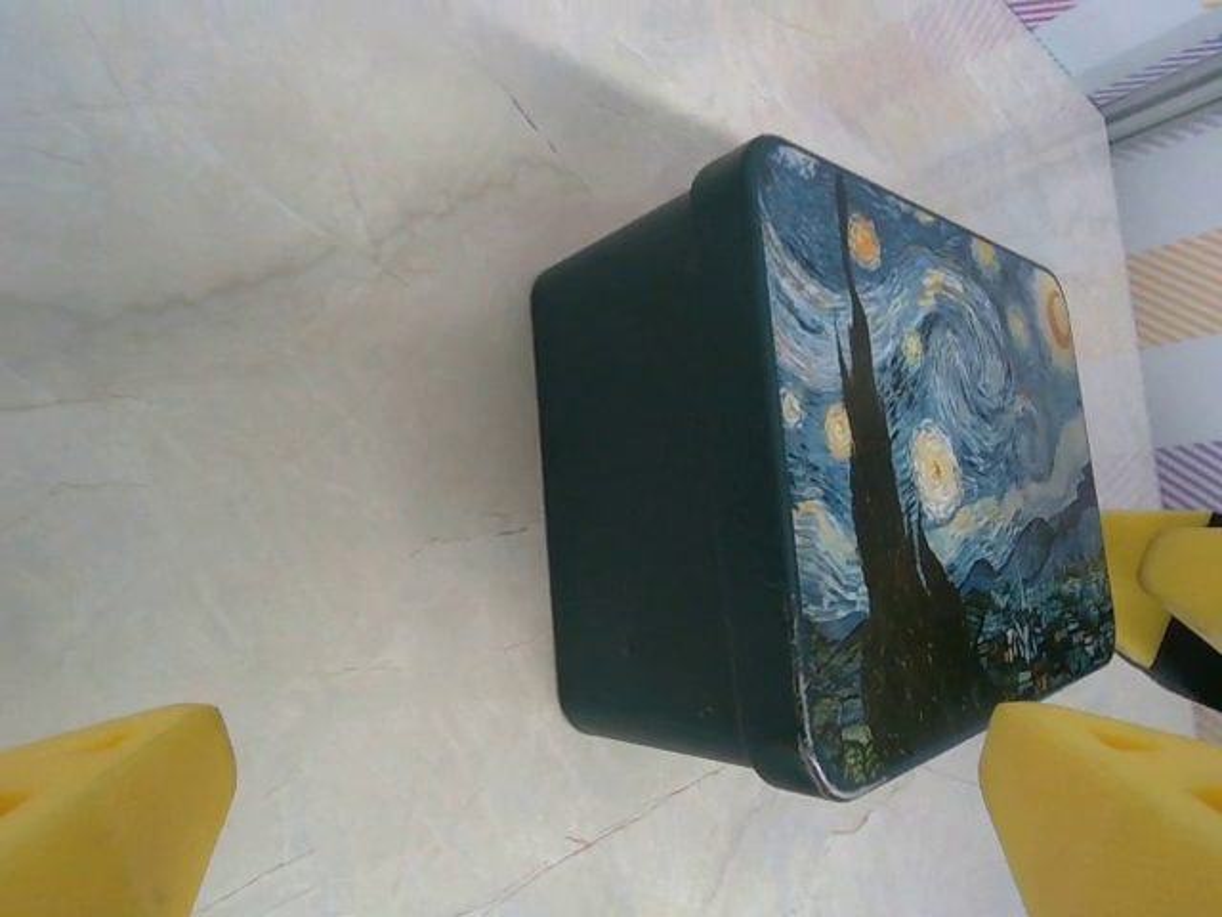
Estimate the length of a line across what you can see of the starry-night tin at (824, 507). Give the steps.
Real size: about 12.5 cm
Endpoints: (799, 149), (845, 796)
Size in pixels = sqrt((845 - 799)^2 + (796 - 149)^2) = 649 px
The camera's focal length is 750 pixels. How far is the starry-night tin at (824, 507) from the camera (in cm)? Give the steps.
Depth = focal length * real size / size in pixels = 750 * 12.5 / 649 = 14.4 cm
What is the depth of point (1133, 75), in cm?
62.1
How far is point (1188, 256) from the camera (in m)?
0.631
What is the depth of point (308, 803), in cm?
14.5
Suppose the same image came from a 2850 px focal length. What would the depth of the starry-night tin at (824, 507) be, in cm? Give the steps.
Depth = focal length * real size / size in pixels = 2850 * 12.5 / 649 = 54.9 cm
